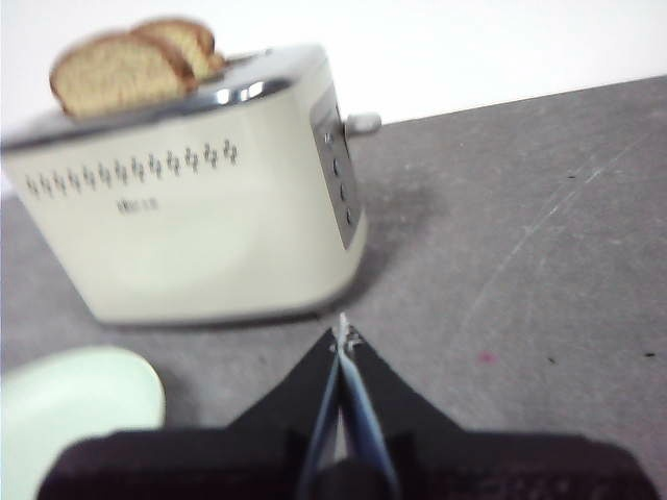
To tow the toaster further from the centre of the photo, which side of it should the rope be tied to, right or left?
left
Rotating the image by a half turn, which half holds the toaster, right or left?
right
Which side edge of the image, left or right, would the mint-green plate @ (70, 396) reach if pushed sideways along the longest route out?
right
